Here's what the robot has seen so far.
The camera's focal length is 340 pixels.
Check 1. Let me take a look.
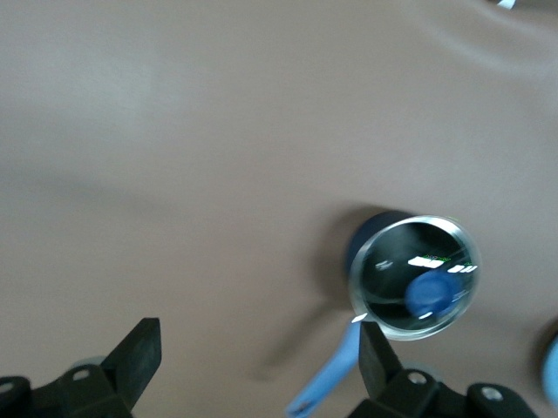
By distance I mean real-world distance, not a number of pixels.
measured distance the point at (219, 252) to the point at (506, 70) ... 19.9 inches
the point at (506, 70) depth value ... 19.4 inches
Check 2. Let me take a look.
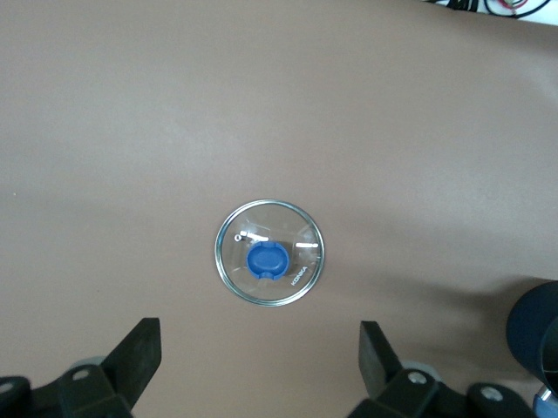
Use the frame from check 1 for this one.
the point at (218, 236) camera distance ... 20.2 inches
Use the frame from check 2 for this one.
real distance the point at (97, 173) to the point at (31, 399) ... 20.2 inches
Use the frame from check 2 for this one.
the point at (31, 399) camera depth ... 3.9 inches
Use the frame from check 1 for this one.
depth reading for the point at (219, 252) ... 20.4 inches
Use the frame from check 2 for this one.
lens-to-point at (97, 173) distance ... 21.4 inches
